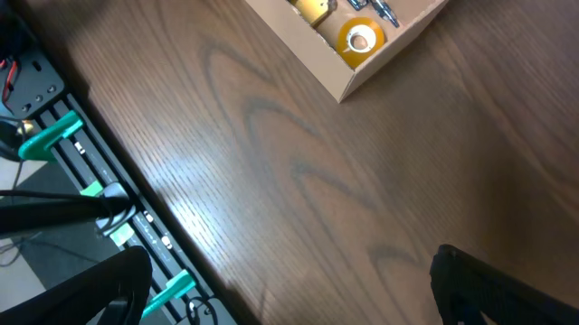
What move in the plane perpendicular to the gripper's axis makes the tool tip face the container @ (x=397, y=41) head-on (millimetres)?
102 millimeters right / 60 millimeters up.

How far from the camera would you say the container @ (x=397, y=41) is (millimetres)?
273 millimeters.

